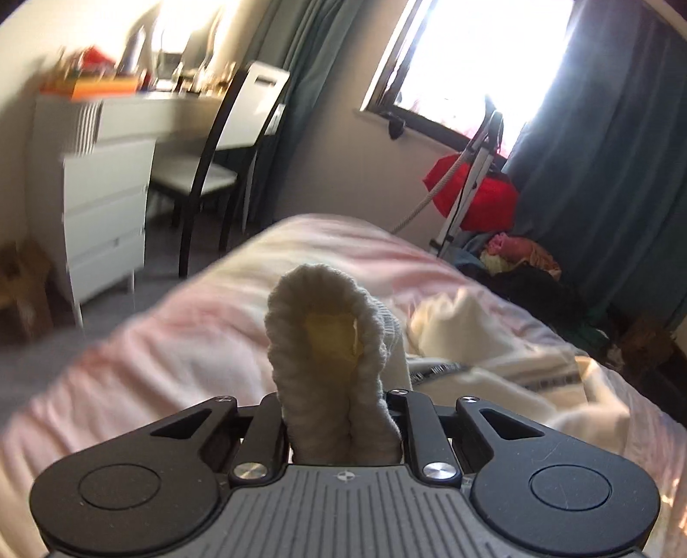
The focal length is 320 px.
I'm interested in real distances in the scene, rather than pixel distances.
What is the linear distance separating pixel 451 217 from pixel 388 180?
663mm

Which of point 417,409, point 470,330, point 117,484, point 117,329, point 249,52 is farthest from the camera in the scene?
point 249,52

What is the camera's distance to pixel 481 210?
4.105 ft

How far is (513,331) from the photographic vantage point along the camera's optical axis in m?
0.54

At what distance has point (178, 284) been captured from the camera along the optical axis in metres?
1.27

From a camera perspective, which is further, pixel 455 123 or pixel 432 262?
pixel 455 123

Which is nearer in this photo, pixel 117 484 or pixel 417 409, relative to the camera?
pixel 117 484

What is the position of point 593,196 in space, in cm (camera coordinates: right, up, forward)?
(126.7, 44.6, 123.9)

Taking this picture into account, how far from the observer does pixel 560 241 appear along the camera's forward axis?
1.39 m

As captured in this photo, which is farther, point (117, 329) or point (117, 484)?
point (117, 329)

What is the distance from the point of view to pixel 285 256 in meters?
0.47

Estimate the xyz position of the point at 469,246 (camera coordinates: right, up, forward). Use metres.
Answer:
(0.596, 0.161, 1.439)

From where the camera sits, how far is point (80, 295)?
813 mm

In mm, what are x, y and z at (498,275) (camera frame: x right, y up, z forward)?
(626, 22, 1195)

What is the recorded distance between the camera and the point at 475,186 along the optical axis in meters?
1.09

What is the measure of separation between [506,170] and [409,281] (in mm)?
1225

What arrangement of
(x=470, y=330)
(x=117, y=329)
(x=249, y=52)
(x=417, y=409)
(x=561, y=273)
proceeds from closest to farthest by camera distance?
1. (x=417, y=409)
2. (x=470, y=330)
3. (x=117, y=329)
4. (x=561, y=273)
5. (x=249, y=52)

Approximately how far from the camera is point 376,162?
1697 millimetres

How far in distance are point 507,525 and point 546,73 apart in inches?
79.34

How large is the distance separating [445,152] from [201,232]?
138.8cm

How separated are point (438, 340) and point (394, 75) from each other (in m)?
1.78

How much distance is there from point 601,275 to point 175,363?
188.3 centimetres

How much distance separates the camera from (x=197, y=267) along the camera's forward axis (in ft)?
4.64
